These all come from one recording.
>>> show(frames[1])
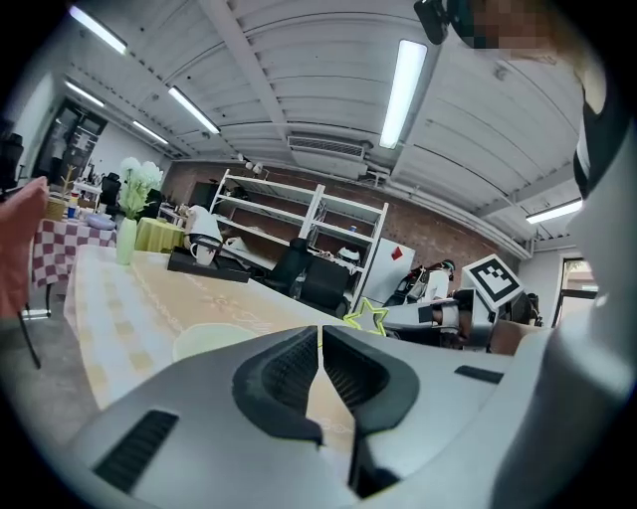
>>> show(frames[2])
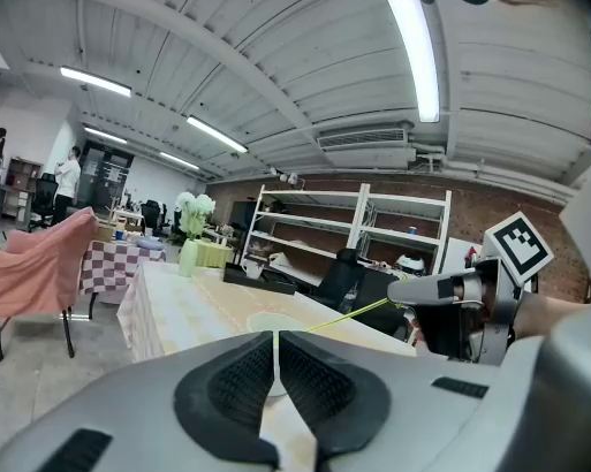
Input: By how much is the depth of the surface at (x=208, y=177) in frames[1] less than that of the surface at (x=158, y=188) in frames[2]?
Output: 3.7 feet
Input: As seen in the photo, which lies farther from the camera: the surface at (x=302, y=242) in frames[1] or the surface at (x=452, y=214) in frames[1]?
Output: The surface at (x=452, y=214) in frames[1]
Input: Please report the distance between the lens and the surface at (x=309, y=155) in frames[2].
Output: Approximately 11.3 feet
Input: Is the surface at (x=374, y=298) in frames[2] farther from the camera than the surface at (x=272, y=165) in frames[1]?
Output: No
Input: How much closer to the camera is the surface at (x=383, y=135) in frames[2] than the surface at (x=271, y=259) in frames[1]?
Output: 2.1 feet
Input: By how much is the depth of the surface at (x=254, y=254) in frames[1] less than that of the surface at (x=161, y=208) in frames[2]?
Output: 3.7 feet
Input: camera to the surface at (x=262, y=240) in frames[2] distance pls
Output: Approximately 11.0 feet
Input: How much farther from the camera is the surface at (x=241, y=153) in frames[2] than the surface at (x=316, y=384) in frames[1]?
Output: 12.1 feet
